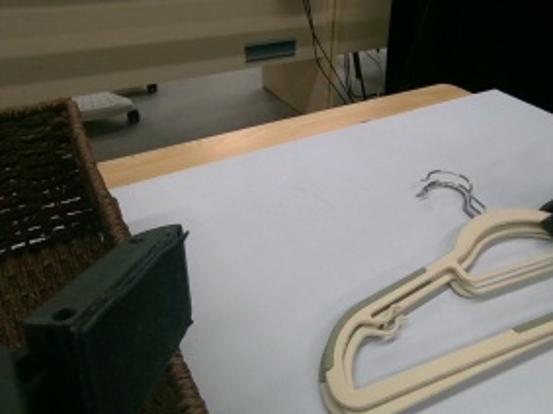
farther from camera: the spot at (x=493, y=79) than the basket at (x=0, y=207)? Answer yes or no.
yes
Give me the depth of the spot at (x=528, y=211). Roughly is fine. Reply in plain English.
The camera is 0.38 m from the spot at (x=528, y=211).
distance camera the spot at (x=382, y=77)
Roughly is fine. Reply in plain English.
Roughly 2.19 m.
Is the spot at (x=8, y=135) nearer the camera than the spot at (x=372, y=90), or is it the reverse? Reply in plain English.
The spot at (x=8, y=135) is the nearer one.
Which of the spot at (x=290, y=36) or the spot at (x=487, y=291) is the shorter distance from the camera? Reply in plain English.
Looks like the spot at (x=487, y=291).
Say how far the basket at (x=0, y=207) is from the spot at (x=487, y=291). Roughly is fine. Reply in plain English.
It's about 0.38 m.
